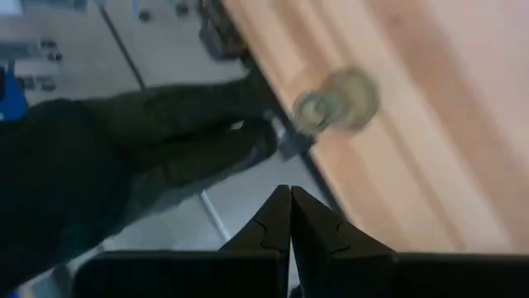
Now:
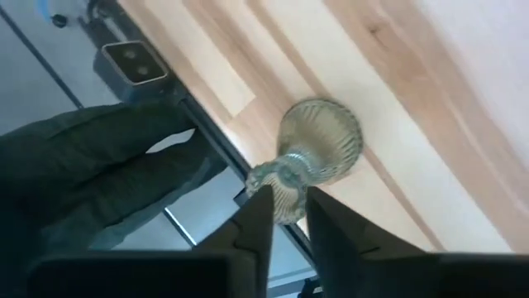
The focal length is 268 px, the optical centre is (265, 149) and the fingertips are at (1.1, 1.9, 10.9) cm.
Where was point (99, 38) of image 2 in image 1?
[206, 18]
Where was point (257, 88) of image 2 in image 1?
[308, 61]
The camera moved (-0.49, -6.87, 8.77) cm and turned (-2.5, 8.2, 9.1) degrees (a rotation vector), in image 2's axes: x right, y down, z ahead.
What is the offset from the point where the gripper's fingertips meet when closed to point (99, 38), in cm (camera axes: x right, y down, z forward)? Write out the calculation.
In image 1: (206, 18)
Lens distortion: small
Without the rotation = (206, 18) rotated by (2.5, -8.2, -9.1) degrees = (140, 11)
Parallax in x = 140 − 99 = 41 px
Pixels from centre = 140 − 265 = -125 px
Depth = (focal length × move right − pixels from centre × move ahead) ÷ parallax = (268 × (-0.49) − (-125) × 8.77) ÷ 41 = (-131.32 − (-1096.25)) ÷ 41 = 964.93 ÷ 41 = 23.5 cm
Right of the camera ≈ -14.7 cm
Down from the camera ≈ -9.9 cm
Offset = (right, down, depth) − fingertips = (-14.7, -9.9, 23.5) − (1.1, 1.9, 10.9) = (-15.8, -11.8, 12.6) cm
Between the fingers? no
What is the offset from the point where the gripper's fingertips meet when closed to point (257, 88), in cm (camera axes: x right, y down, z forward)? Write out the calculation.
In image 1: (308, 61)
Lens distortion: small
Without the rotation = (308, 61) rotated by (2.5, -8.2, -9.1) degrees = (254, 46)
Parallax in y = 46 − 88 = -42 px
Pixels from centre = 46 − 149 = -103 px
Depth = (focal length × move down − pixels from centre × move ahead) ÷ parallax = (268 × (-6.87) − (-103) × 8.77) ÷ (-42) = (-1841.16 − (-903.31)) ÷ (-42) = -937.85 ÷ (-42) = 22.3 cm
Right of the camera = (x − centre x) × depth ÷ focal length = (257 − 265) × 22.3 ÷ 268 = -0.7 cm
Down from the camera = (y − centre y) × depth ÷ focal length = (88 − 149) × 22.3 ÷ 268 = -5.1 cm
Offset = (right, down, depth) − fingertips = (-0.7, -5.1, 22.3) − (1.1, 1.9, 10.9) = (-1.8, -7.0, 11.4) cm
Between the fingers? no
